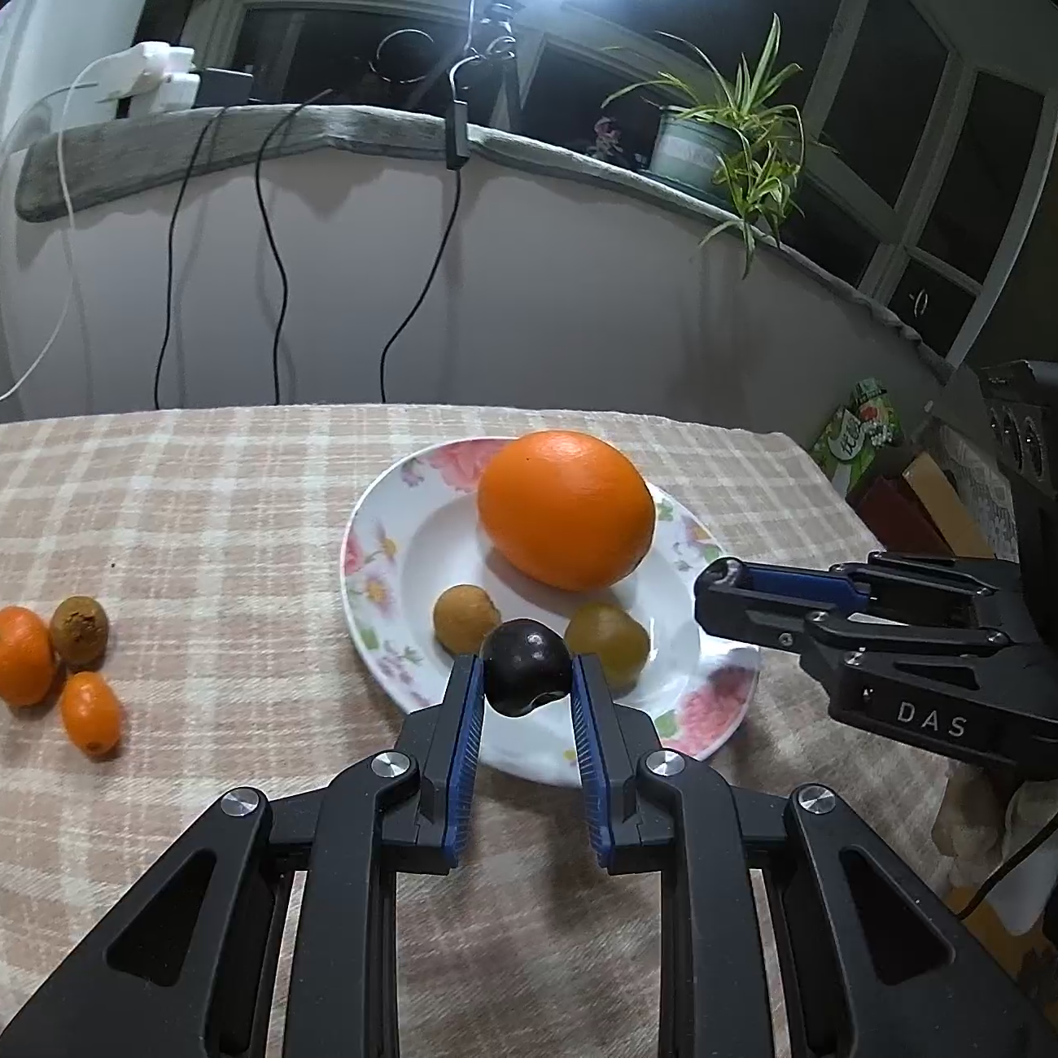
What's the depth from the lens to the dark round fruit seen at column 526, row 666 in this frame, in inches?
roughly 4 in

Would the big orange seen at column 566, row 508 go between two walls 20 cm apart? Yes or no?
yes

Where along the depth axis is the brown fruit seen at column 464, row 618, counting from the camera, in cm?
roughly 18 cm

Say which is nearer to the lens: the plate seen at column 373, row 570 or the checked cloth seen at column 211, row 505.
the plate

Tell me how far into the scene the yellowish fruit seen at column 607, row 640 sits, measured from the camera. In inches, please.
roughly 7 in

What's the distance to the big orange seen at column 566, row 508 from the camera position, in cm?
roughly 19 cm

